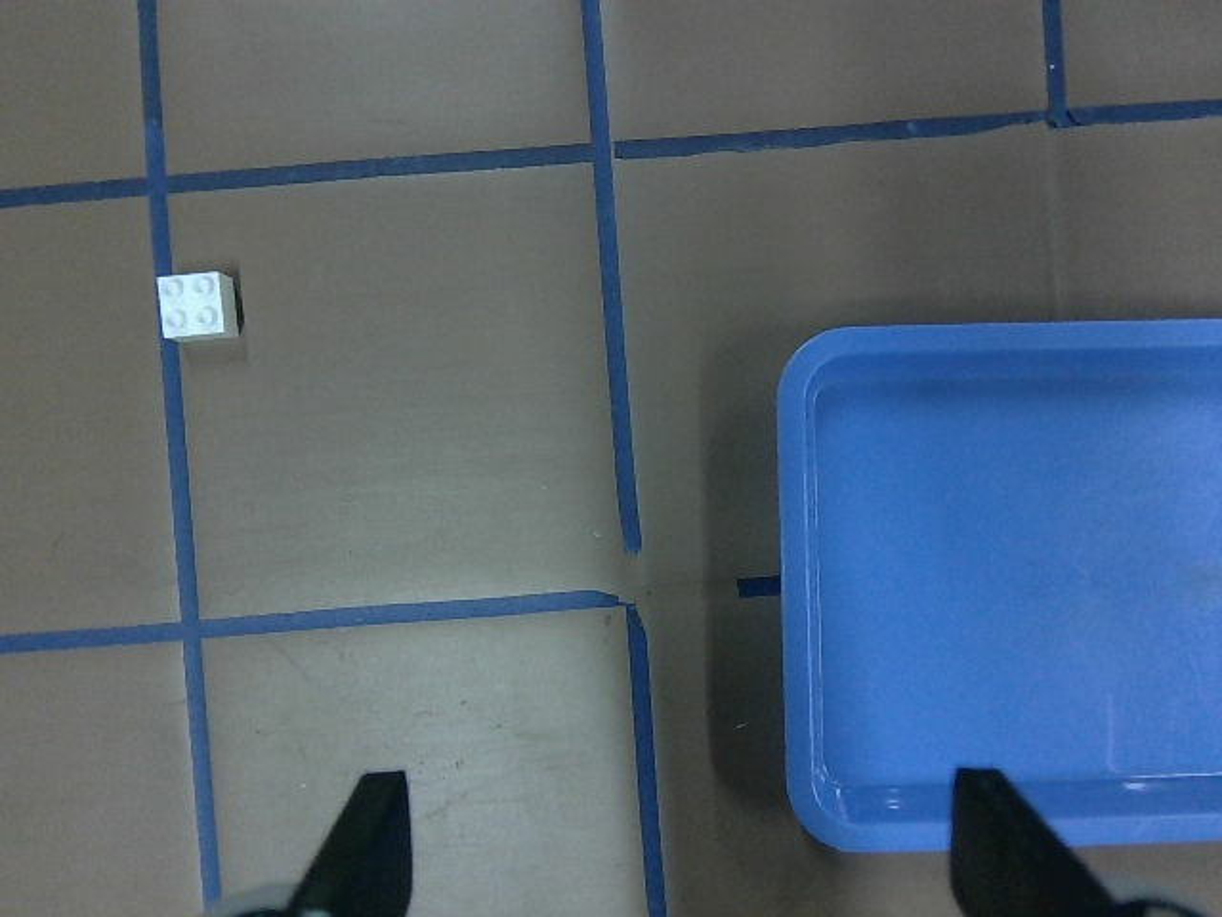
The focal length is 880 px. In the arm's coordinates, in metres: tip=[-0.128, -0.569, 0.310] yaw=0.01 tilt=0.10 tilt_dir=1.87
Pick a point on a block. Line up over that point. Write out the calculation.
Block: pixel (197, 300)
Going straight down, the gripper lands at: (656, 560)
Error right in the picture ≈ -0.240 m
Error up in the picture ≈ 0.141 m
Picture right, in the arm's axes = (cos(yaw), sin(yaw)) = (cos(0.01), sin(0.01)) = (1.000, 0.010)
Picture up, in the arm's axes = (-sin(yaw), cos(yaw)) = (-0.010, 1.000)
Move = error right * picture right + error up * picture up = -0.240 * (1.000, 0.010) + 0.141 * (-0.010, 1.000) = (-0.241, 0.139) m
Target = tip + move = (-0.128, -0.569) + (-0.241, 0.139) = (-0.369, -0.430) m
Length of the move = sqrt((-0.241)^2 + 0.139^2) = 0.278 m
Lined up before moving (within 0.02 m)? 0.278 >= 0.02, so no
